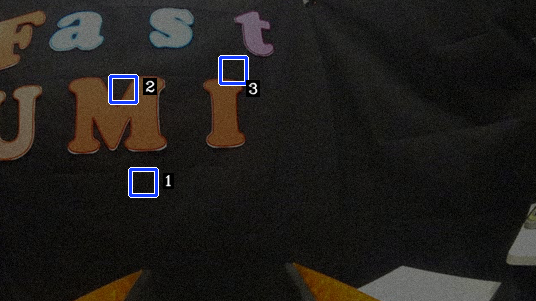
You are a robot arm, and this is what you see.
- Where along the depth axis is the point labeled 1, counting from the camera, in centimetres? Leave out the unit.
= 98.9
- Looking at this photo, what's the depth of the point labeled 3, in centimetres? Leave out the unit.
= 120.2
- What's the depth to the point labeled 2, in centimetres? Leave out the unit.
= 97.5
